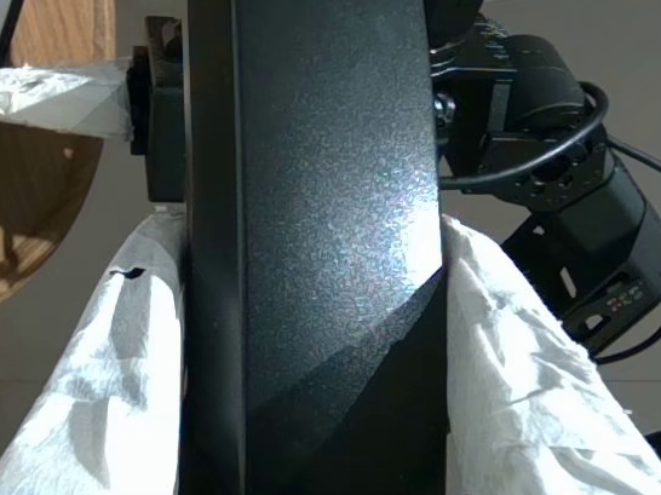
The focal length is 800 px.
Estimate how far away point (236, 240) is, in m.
0.09
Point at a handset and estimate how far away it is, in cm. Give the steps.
Location: (306, 75)
Endpoints: (189, 255), (440, 256)
Size in pixels = sqrt((440 - 189)^2 + (256 - 255)^2) = 251 px
Actual size: about 3.1 cm
Depth = focal length * actual size / size in pixels = 800 * 3.1 / 251 = 9.9 cm
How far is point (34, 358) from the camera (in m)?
1.29
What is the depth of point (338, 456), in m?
0.09
